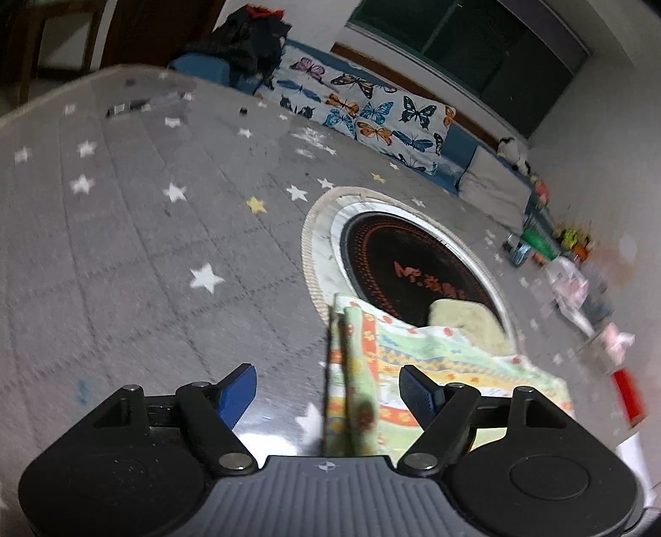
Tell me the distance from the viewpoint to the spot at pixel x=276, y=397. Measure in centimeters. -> 17 cm
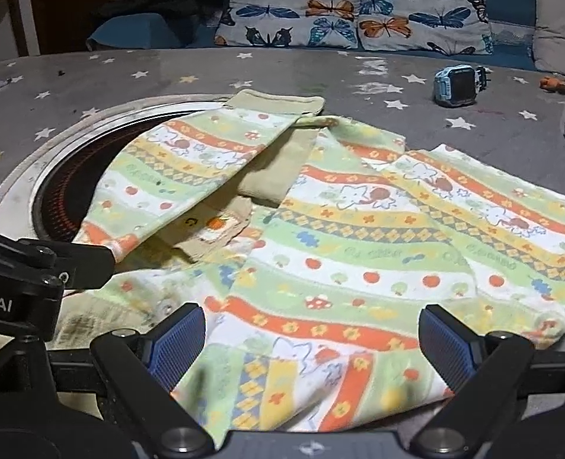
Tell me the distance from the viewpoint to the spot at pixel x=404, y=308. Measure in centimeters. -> 22 cm
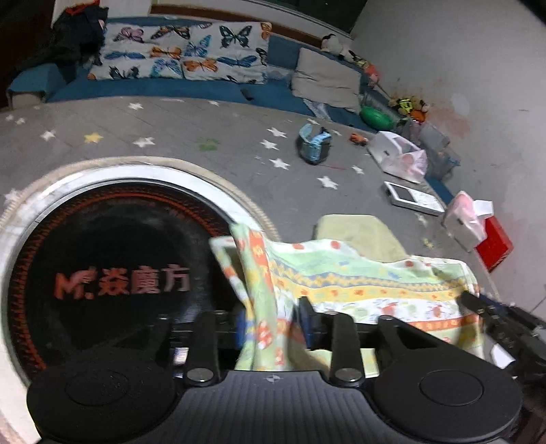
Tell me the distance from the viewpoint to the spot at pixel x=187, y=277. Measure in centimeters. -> 19 cm
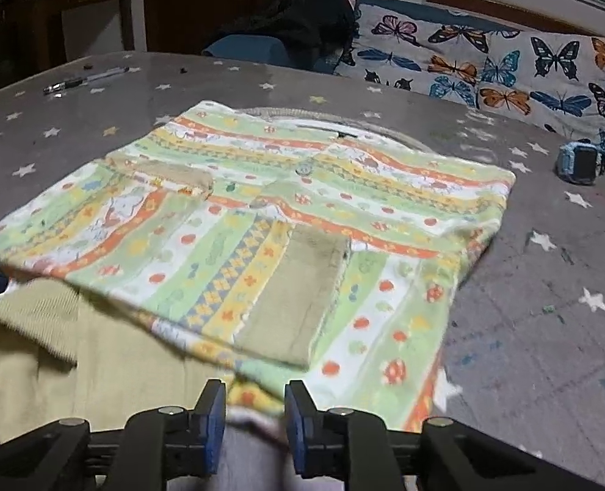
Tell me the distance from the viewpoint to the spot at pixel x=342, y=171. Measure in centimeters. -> 39 cm
